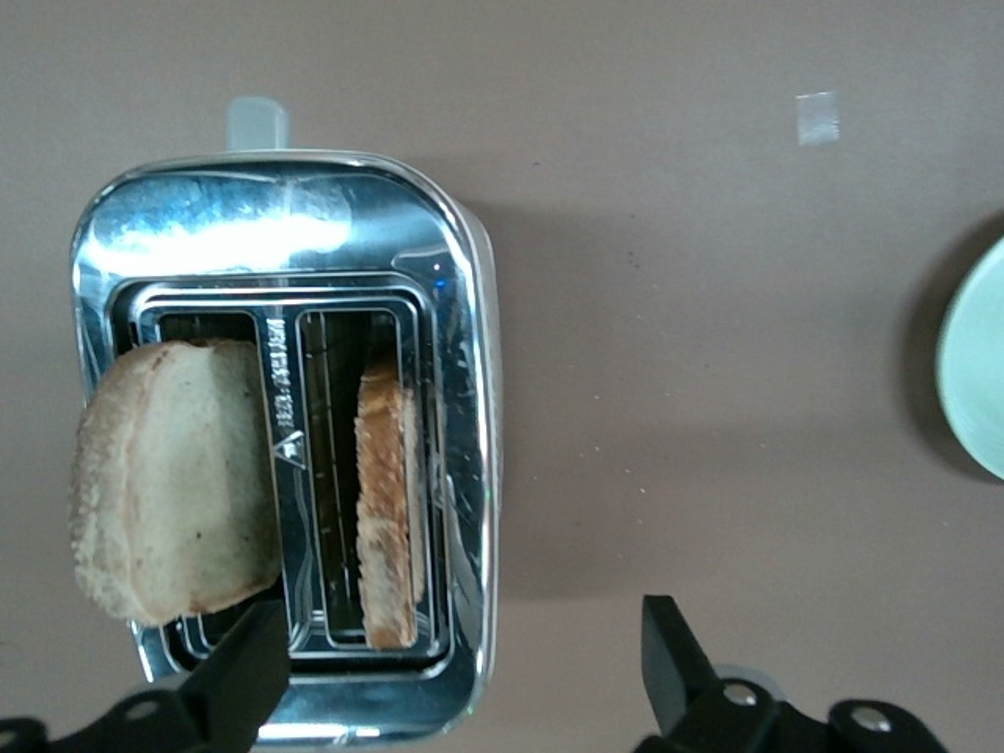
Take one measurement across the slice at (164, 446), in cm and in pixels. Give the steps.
Physical size ≈ 9.3 cm
Edges: (152, 345), (184, 615)
Size in pixels = √((184 - 152)² + (615 - 345)²) = 272 px
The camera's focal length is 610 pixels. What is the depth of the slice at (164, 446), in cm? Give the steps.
Distance = focal length · physical size / size in pixels = 610 · 9.3 / 272 = 20.9 cm
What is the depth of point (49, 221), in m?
0.384
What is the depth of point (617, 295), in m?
0.397
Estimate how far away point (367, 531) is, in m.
0.211
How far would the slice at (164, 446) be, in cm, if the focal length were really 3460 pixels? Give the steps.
Distance = focal length · physical size / size in pixels = 3460 · 9.3 / 272 = 118.3 cm
